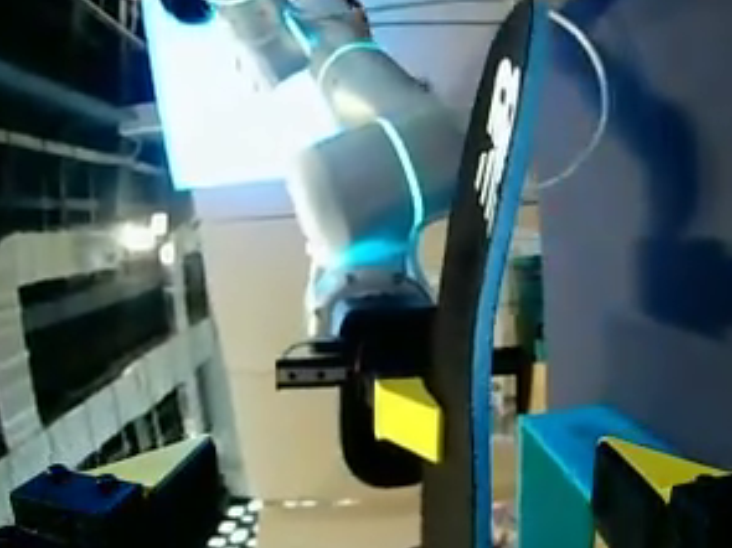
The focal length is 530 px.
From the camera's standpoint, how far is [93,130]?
6.189 metres

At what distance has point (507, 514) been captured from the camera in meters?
1.689

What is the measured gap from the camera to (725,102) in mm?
387

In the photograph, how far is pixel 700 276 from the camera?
18.25 inches

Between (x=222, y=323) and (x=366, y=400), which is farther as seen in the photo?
(x=222, y=323)

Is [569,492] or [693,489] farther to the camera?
[569,492]

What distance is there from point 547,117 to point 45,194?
623.9 centimetres

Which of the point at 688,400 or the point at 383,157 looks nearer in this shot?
the point at 383,157

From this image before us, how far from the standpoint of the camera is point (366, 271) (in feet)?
1.271

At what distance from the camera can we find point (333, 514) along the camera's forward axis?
2655 millimetres

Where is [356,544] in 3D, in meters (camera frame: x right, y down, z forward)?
(-0.073, 1.397, 2.460)

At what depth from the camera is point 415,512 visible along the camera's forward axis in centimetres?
257.6

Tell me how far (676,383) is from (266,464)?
2474mm

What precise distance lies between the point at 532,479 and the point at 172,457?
29.53 inches

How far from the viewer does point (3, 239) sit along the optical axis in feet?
15.722

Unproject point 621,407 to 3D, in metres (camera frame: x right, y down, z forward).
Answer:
(0.358, 0.195, 0.665)

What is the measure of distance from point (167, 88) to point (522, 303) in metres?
1.535

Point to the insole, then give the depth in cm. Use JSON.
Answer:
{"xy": [477, 360], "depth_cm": 13.9}
